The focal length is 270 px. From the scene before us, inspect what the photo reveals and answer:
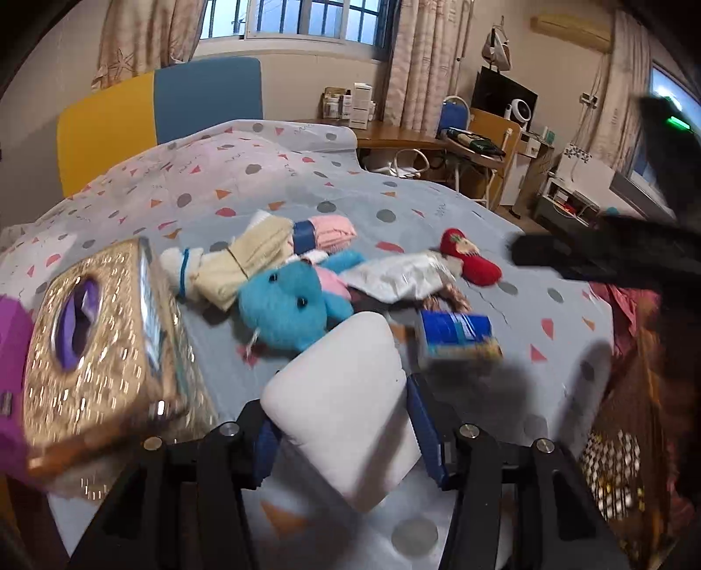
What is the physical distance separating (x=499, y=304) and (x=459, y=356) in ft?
0.45

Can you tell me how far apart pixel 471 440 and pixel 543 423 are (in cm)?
20.2

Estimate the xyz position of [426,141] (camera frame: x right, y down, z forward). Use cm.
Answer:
(32.4, -67.6, 91.7)

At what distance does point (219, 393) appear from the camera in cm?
18.9

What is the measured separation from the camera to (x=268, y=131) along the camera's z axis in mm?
618

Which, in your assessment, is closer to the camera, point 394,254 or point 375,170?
point 394,254

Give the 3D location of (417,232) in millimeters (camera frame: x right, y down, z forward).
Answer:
(106, -113, 391)

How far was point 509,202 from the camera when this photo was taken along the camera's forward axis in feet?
5.99

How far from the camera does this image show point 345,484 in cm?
9.2

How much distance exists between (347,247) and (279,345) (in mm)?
168

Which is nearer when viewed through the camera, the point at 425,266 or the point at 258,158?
the point at 425,266

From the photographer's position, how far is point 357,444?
9.5 cm

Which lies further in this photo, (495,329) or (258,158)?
(258,158)

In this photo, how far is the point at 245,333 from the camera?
23.4cm

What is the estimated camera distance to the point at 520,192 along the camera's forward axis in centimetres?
185.9

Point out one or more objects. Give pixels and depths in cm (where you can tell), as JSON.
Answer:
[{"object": "wicker basket", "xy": [626, 439]}, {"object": "blue plush toy", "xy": [293, 307], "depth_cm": 20.2}, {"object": "pink rolled cloth", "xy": [332, 233], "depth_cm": 31.2}, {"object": "white soft block", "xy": [341, 386], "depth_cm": 9.3}, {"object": "glittery gold tissue box", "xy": [96, 347]}]

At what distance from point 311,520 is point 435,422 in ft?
0.41

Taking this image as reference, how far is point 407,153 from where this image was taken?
94.3 centimetres
